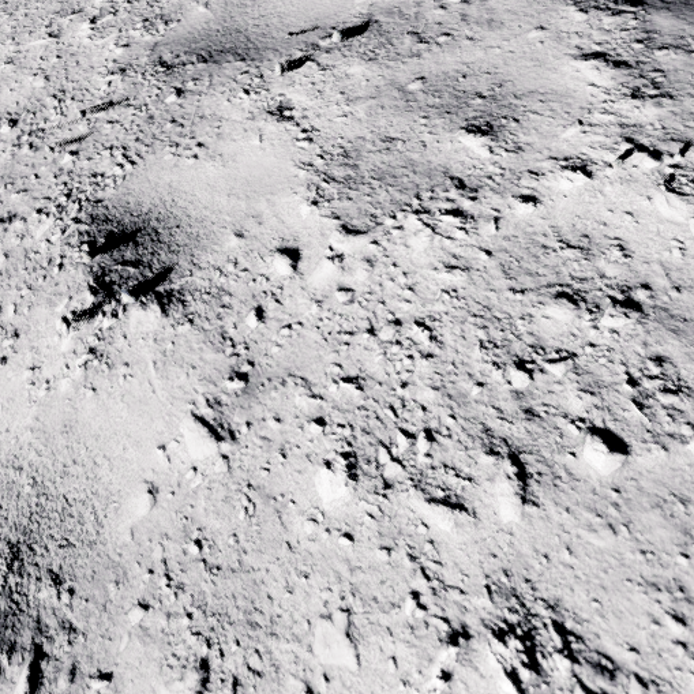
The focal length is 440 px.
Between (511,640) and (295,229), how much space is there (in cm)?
114

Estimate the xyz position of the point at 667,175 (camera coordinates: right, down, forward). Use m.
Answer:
(0.81, -0.44, 1.03)

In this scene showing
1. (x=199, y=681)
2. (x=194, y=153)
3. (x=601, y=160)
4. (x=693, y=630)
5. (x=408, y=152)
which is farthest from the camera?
(x=194, y=153)

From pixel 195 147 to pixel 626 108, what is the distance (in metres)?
1.49

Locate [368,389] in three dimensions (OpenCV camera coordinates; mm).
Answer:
(56, 98, 1048)

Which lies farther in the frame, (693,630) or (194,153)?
(194,153)

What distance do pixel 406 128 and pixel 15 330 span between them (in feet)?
4.74

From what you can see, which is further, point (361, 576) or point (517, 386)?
point (517, 386)

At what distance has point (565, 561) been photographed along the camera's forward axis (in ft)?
2.59

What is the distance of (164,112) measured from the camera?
188cm

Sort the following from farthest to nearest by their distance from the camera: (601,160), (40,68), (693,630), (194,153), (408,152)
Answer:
1. (40,68)
2. (194,153)
3. (408,152)
4. (601,160)
5. (693,630)

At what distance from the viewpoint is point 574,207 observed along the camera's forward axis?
1.07 m

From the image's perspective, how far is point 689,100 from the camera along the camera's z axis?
1.10 m

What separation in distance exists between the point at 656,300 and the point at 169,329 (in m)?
1.26

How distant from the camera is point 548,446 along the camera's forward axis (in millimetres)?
877

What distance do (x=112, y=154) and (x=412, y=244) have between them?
56.0 inches

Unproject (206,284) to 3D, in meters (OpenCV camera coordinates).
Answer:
(-0.42, -0.20, 1.35)

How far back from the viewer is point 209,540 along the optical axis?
3.29 feet

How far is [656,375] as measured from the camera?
2.83 feet

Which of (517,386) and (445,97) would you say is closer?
(517,386)

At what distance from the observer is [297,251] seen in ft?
4.29

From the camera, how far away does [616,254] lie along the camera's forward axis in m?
0.99

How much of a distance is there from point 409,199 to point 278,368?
620 millimetres
